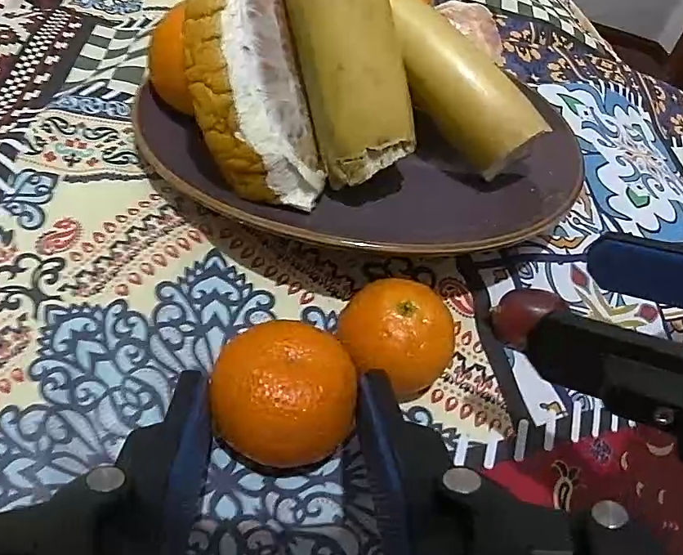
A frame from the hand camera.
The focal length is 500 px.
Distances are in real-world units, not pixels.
dist point (78, 439) to point (85, 364): 22 mm
dist point (212, 203) to point (142, 255): 28 mm
dist point (158, 240) to point (396, 63): 100 mm
point (78, 439) z-depth: 113 mm
point (681, 438) vs point (396, 63) farther: point (396, 63)
range to point (142, 255): 148 mm
camera range to point (158, 240): 153 mm
